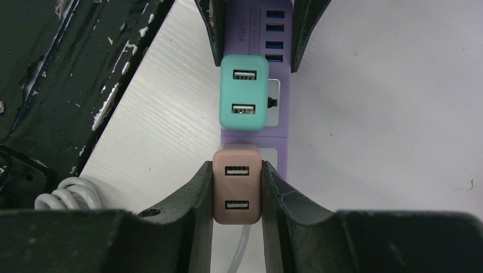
> Which is nearer in depth, the purple socket strip or the teal plug?
That would be the teal plug.
> How long does the teal plug measure from end to end? (Unit: mm)
I'd put the teal plug at 40 millimeters.
> open gripper how much for the teal plug? (Unit: mm)
It measures about 25 millimeters.
> need distance the teal plug at (244, 85) to the purple socket strip at (249, 18)
(Unit: mm)
That's roughly 70 millimeters.
